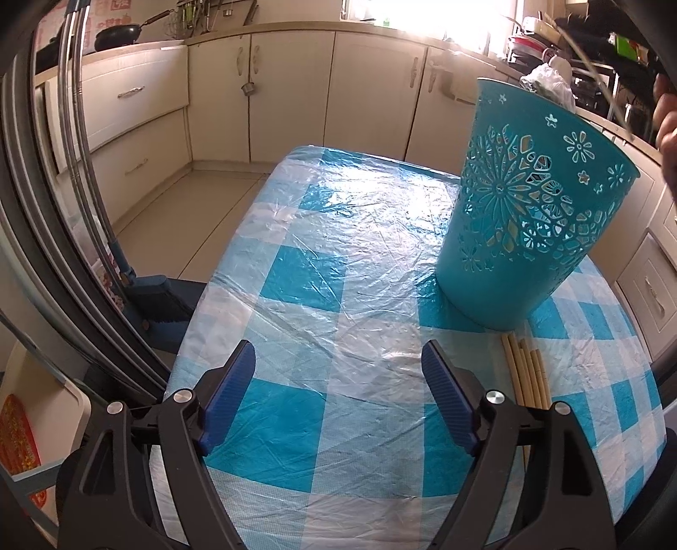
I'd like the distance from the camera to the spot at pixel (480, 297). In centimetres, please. 16 cm
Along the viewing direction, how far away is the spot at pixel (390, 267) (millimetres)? 208 mm
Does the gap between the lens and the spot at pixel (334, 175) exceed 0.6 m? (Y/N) N
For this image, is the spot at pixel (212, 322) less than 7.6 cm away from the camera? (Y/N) N
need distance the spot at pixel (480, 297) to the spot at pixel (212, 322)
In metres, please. 0.18 m
